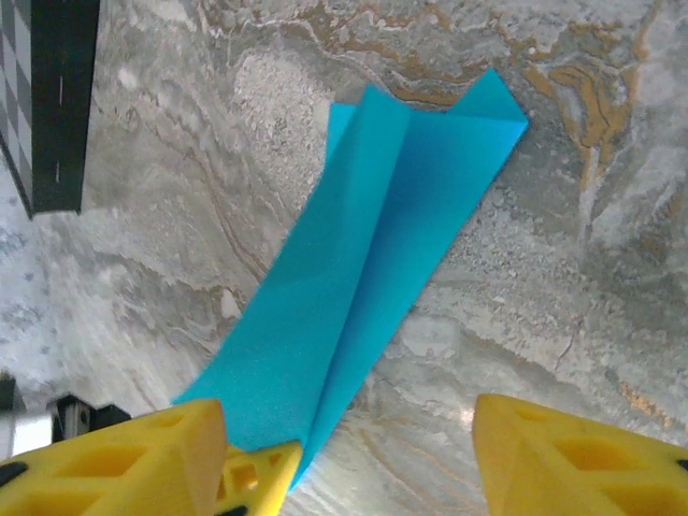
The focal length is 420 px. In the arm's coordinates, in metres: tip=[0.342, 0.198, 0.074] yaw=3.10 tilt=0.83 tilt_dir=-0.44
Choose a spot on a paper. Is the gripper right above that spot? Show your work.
Paper: at (406, 174)
Where the gripper would land: (478, 347)
Error right in the image ~ -0.022 m
Error up in the image ~ 0.055 m
Image right, in the arm's axes = (cos(yaw), sin(yaw)) = (cos(3.10), sin(3.10)) = (-0.999, 0.042)
Image up, in the arm's axes = (-sin(yaw), cos(yaw)) = (-0.042, -0.999)
Move = error right * image right + error up * image up = -0.022 * (-0.999, 0.042) + 0.055 * (-0.042, -0.999) = (0.020, -0.056) m
Target = tip + move = (0.342, 0.198) + (0.020, -0.056) = (0.362, 0.142) m
Distance to move = sqrt(0.020**2 + (-0.056)**2) = 0.059 m
Lined up (within 0.02 m)? 0.059 >= 0.02, so no
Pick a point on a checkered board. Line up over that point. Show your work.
Checkered board: at (19, 88)
Where the gripper would land: (478, 347)
Error right in the image ~ -0.371 m
Error up in the image ~ 0.139 m
Image right, in the arm's axes = (cos(yaw), sin(yaw)) = (cos(3.10), sin(3.10)) = (-0.999, 0.042)
Image up, in the arm's axes = (-sin(yaw), cos(yaw)) = (-0.042, -0.999)
Move = error right * image right + error up * image up = -0.371 * (-0.999, 0.042) + 0.139 * (-0.042, -0.999) = (0.365, -0.154) m
Target = tip + move = (0.342, 0.198) + (0.365, -0.154) = (0.707, 0.044) m
Distance to move = sqrt(0.365**2 + (-0.154)**2) = 0.396 m
Lined up before moving (within 0.02 m)? 0.396 >= 0.02, so no
